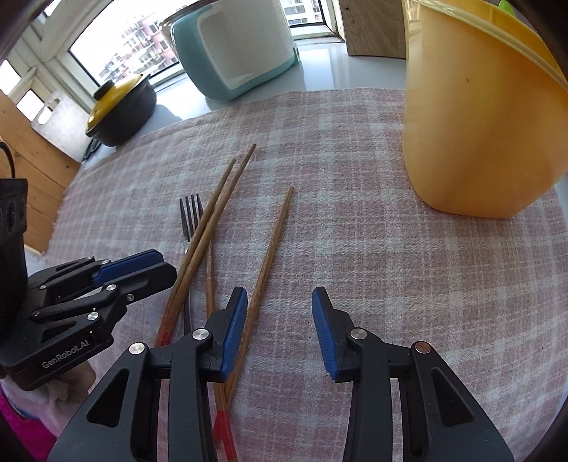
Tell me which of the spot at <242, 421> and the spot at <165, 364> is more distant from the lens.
spot at <242, 421>
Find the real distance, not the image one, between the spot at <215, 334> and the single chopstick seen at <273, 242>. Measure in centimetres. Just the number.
8.4
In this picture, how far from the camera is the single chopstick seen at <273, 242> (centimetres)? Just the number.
15.2
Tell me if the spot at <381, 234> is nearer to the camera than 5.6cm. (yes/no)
no
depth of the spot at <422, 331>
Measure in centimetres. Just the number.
10.6
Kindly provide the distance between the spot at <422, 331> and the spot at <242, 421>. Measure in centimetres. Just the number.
13.5
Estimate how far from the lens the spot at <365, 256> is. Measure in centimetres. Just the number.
13.4
